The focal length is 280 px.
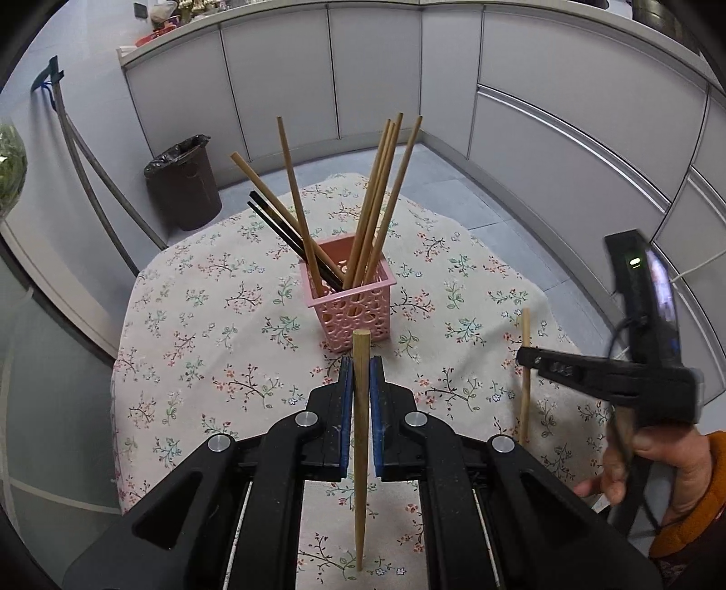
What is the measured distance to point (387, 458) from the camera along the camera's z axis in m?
0.063

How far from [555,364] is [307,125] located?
3.960ft

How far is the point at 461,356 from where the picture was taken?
0.939ft

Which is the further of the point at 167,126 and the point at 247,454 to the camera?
the point at 167,126

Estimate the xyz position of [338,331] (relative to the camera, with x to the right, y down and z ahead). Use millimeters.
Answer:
(-24, 35, 275)

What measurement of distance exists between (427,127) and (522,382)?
1229 mm

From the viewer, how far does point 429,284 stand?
14.08 inches

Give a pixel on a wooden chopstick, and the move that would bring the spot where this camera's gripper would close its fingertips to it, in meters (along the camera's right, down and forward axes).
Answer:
(360, 435), offset (-0.001, 0.030, -0.013)

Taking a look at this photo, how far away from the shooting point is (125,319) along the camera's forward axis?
0.344 meters

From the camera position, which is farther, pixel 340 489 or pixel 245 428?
pixel 245 428

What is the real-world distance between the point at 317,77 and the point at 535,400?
1202mm

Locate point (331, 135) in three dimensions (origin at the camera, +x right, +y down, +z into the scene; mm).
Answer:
(-139, -707, 1078)

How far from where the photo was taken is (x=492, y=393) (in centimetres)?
26.5

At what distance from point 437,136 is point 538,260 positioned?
72.5 cm

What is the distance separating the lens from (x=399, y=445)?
0.068 m

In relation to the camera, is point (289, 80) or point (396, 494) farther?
point (289, 80)

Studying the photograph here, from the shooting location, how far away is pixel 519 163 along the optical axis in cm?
71.3

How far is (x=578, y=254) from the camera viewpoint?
2.019ft
